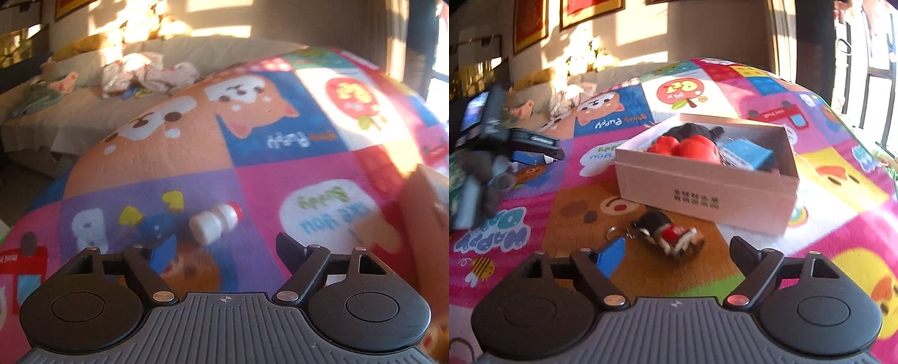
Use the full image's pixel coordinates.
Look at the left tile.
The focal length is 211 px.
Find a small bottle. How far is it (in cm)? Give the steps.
Pixel: (215, 223)
Opposite edges: (192, 234), (236, 214)
Size in pixels = √((236 - 192)² + (234 - 214)²) = 48 px
True size ≈ 4.1 cm
Depth = focal length × true size / size in pixels = 211 × 4.1 / 48 = 18.0 cm
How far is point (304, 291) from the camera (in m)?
0.063
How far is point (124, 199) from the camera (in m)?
0.188
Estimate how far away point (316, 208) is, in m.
0.215
